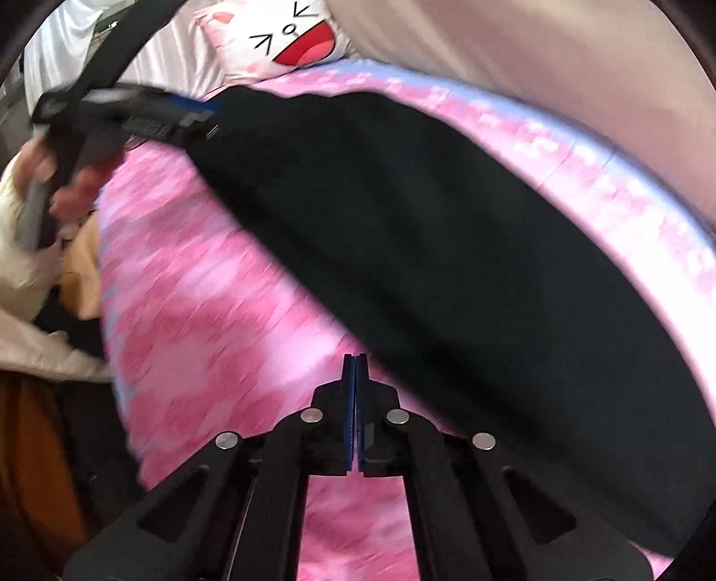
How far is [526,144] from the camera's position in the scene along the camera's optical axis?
27.9 cm

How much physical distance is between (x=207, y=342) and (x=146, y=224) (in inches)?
7.96

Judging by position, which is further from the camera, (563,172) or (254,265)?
(563,172)

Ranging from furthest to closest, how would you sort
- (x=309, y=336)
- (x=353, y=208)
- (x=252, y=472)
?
(x=353, y=208) → (x=309, y=336) → (x=252, y=472)

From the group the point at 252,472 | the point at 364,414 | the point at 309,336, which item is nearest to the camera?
the point at 252,472

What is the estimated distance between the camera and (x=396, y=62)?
449 millimetres

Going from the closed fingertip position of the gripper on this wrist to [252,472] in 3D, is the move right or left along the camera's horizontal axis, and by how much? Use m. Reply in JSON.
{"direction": "left", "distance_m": 0.031}

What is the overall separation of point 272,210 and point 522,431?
0.24 m

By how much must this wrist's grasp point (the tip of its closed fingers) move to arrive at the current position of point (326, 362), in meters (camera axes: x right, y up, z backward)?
(-0.018, 0.000, -0.022)

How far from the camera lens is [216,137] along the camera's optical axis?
31.0cm

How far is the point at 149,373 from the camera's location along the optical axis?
0.489ft

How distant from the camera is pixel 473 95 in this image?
0.38m

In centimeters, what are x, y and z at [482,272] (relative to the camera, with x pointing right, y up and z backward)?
(8.3, 1.6, -16.8)

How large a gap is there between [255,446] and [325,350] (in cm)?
8.9

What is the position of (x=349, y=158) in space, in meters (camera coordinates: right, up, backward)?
(-0.007, 0.132, -0.240)

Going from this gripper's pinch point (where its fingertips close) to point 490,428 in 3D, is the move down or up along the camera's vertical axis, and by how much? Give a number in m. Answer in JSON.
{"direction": "down", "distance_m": 0.035}

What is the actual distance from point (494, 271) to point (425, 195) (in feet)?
0.28

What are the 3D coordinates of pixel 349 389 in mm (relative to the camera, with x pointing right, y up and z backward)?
(-3, -34, -96)

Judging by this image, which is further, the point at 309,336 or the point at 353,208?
the point at 353,208

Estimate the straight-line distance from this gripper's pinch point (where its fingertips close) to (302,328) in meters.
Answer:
0.05

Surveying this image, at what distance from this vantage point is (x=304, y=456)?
64 mm

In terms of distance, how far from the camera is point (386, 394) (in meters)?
0.09

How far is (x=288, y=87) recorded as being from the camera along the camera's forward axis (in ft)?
1.55

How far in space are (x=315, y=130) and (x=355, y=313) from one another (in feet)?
0.76

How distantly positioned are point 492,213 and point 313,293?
5.98 inches

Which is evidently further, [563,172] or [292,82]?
[292,82]

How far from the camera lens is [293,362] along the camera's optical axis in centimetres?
15.2
